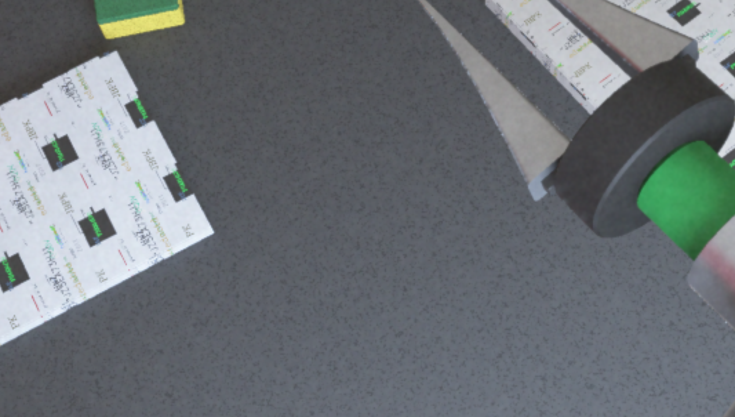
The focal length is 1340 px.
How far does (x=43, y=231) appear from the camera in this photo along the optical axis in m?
0.86

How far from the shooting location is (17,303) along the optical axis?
33.14 inches

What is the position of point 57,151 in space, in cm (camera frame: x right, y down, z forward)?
(-20.6, -3.8, 88.1)

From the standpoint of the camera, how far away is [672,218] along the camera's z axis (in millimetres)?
579

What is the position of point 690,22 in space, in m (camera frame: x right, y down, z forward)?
(0.211, -0.121, 0.879)

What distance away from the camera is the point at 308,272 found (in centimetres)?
84.6

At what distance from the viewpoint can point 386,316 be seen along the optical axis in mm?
832

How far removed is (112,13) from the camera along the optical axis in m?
0.90

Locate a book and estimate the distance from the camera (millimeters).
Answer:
[8, 221], 864 millimeters

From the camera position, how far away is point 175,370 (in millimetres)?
827

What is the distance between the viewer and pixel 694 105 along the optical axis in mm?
568
